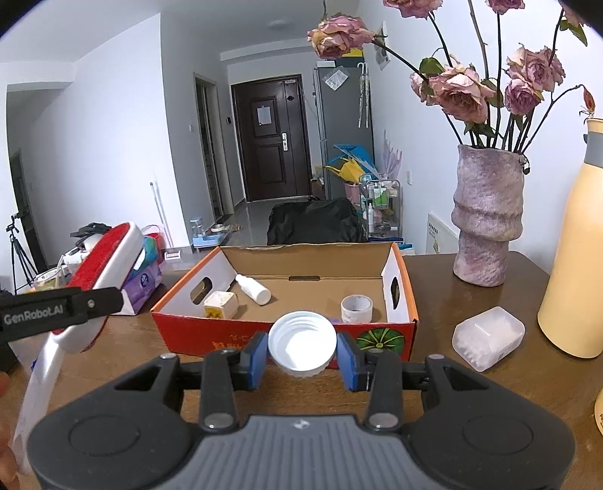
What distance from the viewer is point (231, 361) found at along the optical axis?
0.094m

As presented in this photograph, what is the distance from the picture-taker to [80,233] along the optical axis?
479 mm

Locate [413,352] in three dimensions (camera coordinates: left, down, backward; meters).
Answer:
(-0.141, 0.103, -0.330)

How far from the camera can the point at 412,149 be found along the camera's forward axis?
1.536m

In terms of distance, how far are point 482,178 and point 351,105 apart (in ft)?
8.909

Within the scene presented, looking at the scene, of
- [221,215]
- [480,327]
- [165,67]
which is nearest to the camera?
[480,327]

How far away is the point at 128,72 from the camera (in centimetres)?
193.7

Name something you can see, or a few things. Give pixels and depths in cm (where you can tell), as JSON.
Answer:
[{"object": "cardboard box", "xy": [401, 287], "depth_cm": 36.1}, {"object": "small white cube-shaped carton", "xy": [221, 304], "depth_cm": 41.7}, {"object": "clear plastic case", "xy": [488, 337]}, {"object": "small white bottle", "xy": [253, 288], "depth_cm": 46.7}, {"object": "white screw cap", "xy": [302, 344], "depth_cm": 13.6}]

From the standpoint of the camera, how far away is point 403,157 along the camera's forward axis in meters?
1.757

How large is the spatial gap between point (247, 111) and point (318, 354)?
16.228 feet

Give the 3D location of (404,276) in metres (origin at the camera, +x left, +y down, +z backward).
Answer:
(-0.136, 0.006, -0.360)

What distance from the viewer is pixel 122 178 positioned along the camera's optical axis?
2471 millimetres

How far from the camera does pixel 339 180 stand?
2.839 meters

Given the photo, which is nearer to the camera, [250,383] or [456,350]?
[250,383]

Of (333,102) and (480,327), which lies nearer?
(480,327)

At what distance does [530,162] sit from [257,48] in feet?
14.972

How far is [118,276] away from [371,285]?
0.404 meters

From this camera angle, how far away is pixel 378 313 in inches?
16.33
